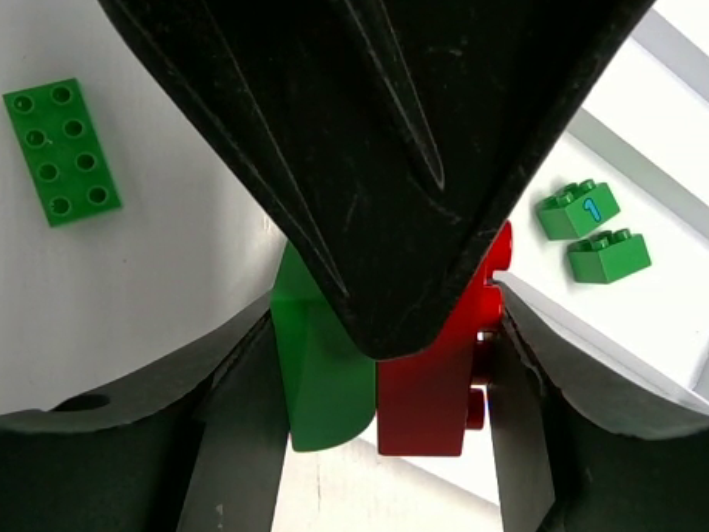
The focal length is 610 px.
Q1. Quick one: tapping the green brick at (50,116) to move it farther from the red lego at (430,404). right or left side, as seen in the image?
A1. right

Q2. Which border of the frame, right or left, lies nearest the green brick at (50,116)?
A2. left

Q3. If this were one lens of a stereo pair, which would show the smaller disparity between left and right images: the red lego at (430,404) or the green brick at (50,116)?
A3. the green brick

